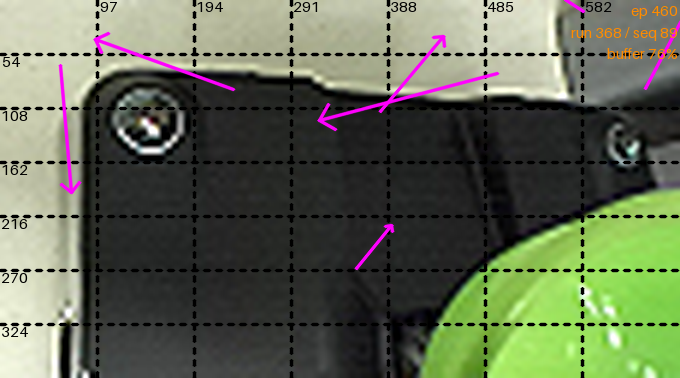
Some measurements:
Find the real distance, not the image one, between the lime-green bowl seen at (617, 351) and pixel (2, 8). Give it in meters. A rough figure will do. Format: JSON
{"value_m": 0.79}

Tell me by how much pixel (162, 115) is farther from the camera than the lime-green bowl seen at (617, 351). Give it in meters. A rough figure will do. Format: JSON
{"value_m": 0.30}

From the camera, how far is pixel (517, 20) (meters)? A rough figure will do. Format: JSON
{"value_m": 0.96}

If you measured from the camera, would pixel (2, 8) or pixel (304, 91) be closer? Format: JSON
{"value": "pixel (304, 91)"}

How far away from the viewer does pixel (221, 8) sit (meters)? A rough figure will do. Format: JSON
{"value_m": 0.79}

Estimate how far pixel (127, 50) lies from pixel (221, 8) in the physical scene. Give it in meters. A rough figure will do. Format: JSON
{"value_m": 0.15}

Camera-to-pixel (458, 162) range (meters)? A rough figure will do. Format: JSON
{"value_m": 0.60}

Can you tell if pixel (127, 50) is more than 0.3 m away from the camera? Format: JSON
{"value": true}

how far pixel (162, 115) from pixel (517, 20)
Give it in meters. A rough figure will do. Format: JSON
{"value_m": 0.72}

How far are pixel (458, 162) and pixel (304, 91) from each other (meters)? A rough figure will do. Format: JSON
{"value_m": 0.20}

